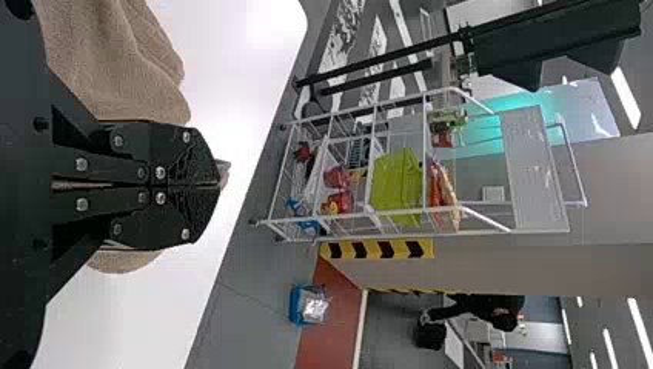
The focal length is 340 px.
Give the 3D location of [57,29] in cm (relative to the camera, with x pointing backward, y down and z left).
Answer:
(-35.8, -16.6, 29.5)

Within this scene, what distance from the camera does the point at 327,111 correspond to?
2747 millimetres

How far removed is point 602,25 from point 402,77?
4.028m

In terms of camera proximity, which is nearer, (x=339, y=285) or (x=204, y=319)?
(x=204, y=319)

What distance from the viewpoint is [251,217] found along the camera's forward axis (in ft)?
6.090

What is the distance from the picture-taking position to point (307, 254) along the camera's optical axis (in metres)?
2.295

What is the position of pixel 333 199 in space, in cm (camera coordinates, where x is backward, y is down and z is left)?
(-175.8, 8.4, -1.0)

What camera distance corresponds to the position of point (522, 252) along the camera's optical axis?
6.209ft

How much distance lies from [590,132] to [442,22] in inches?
337.81

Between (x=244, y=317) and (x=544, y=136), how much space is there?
175.1 cm

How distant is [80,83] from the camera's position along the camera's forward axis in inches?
14.89

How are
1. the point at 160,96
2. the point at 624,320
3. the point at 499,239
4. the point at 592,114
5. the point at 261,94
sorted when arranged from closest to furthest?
the point at 160,96
the point at 261,94
the point at 499,239
the point at 592,114
the point at 624,320

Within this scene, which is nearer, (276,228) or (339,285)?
(276,228)

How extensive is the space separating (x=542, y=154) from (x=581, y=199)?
1.102 feet

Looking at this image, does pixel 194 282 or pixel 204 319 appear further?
pixel 204 319

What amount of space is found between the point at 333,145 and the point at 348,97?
85.2 cm

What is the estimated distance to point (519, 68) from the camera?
6.117ft

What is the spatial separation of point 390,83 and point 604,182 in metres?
3.297

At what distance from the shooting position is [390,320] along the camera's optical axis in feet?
11.686

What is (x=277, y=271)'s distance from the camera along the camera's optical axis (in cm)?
199.5

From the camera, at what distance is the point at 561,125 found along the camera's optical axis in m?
1.906

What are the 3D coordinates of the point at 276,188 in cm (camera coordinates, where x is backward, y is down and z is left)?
(-205.6, 3.2, 33.8)

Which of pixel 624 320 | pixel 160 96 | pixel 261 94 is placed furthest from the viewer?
pixel 624 320
